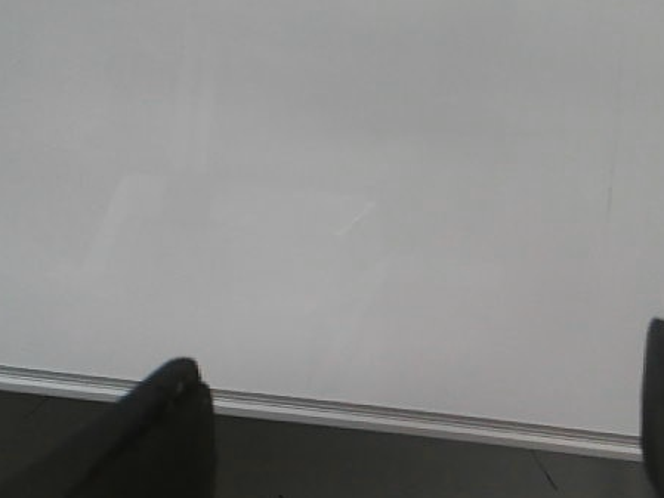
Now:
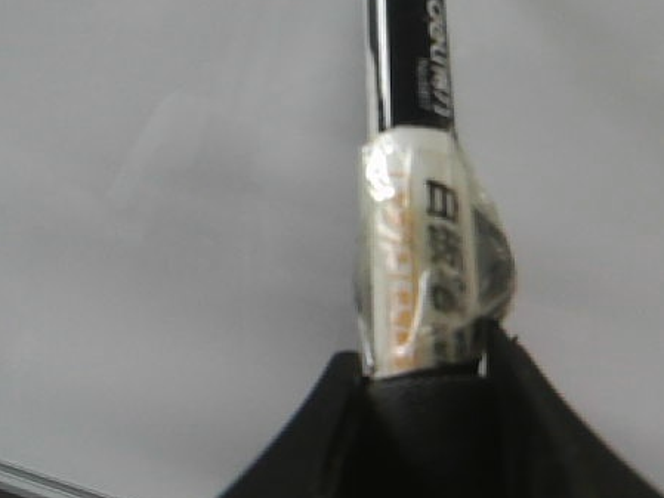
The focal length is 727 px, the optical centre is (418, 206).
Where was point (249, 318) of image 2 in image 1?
[226, 200]
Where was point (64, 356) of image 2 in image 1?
[109, 263]
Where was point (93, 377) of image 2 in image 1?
[130, 274]
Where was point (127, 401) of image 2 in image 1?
[155, 287]
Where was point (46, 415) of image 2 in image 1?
[99, 318]
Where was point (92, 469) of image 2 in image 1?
[134, 358]
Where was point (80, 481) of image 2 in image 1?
[126, 373]
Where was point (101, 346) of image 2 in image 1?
[133, 247]
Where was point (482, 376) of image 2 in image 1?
on the gripper
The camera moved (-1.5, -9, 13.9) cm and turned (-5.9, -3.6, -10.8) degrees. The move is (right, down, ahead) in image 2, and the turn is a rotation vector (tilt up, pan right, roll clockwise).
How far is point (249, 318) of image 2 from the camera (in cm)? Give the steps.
Match in image 1: (226, 200)
Lens distortion: small
With the camera's turn undone = (226, 200) rotated by (5.9, 3.6, 10.8) degrees = (284, 94)
Disparity in y = 94 − 318 = -224 px
Pixels from centre = 94 − 206 = -112 px
Depth = (focal length × move down − pixels from centre × move ahead) ÷ disparity = (727 × (-9) − (-112) × 13.9) ÷ (-224) = (-6543 − (-1556.8)) ÷ (-224) = -4986.2 ÷ (-224) = 22.3 cm
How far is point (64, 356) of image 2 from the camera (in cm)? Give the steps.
Match in image 1: (109, 263)
Lens distortion: small
With the camera's turn undone = (109, 263) rotated by (5.9, 3.6, 10.8) degrees = (163, 135)
Disparity in y = 135 − 356 = -221 px
Pixels from centre = 135 − 206 = -71 px
Depth = (focal length × move down − pixels from centre × move ahead) ÷ disparity = (727 × (-9) − (-71) × 13.9) ÷ (-221) = (-6543 − (-986.9)) ÷ (-221) = -5556.1 ÷ (-221) = 25.1 cm
